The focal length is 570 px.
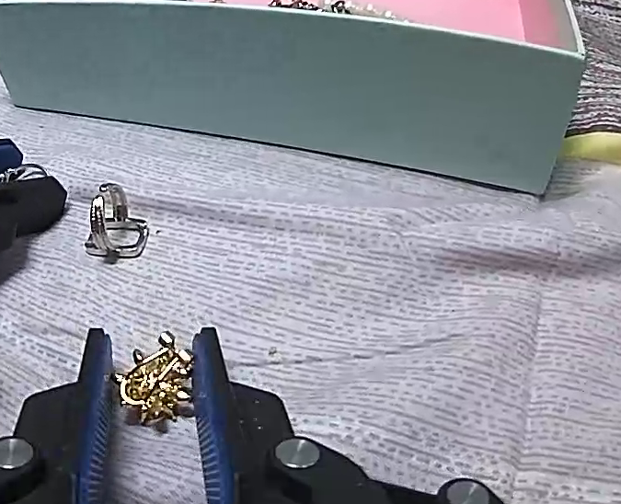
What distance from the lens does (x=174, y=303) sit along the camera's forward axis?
0.140 meters

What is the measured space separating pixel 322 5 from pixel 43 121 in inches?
5.03

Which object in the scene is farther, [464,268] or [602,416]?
[464,268]

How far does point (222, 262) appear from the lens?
148mm

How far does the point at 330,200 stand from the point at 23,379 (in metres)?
0.096

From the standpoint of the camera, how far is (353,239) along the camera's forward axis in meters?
0.150

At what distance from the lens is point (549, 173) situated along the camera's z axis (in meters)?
0.161

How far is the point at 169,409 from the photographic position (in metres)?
0.118

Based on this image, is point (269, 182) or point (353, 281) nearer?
point (353, 281)

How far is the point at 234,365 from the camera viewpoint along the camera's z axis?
0.425 feet

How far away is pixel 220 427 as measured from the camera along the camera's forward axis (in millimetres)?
90

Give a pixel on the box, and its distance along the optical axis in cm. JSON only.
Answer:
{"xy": [289, 91], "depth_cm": 16.3}

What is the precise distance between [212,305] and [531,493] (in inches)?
3.53

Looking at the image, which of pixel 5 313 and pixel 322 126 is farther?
pixel 322 126

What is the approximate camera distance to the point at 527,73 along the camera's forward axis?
137 mm

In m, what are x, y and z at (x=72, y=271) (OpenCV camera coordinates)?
(-0.065, 0.006, 0.145)

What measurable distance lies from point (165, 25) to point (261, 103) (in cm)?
3.8

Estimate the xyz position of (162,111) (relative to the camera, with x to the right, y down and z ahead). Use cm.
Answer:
(-4.9, -4.7, 18.1)
